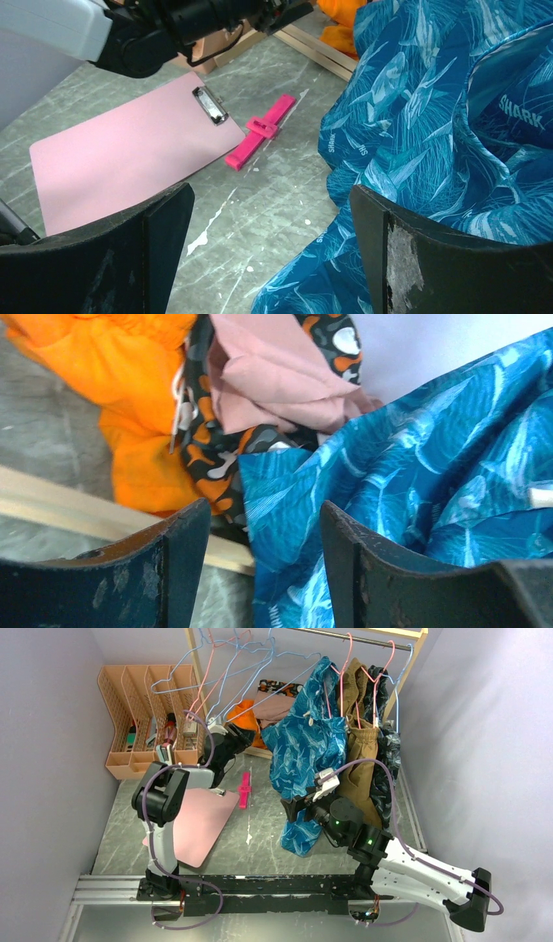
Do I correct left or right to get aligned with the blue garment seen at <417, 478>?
right
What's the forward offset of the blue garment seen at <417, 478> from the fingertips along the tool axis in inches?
3.2 inches
